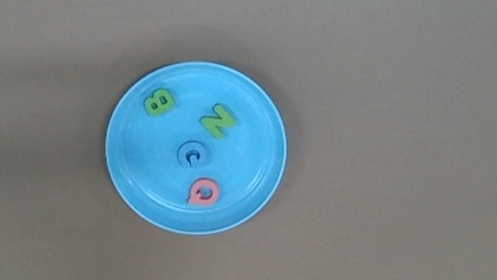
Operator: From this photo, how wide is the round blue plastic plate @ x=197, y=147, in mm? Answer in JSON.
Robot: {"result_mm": 197}
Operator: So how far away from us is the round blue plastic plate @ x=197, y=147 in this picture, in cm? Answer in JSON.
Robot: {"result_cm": 60}
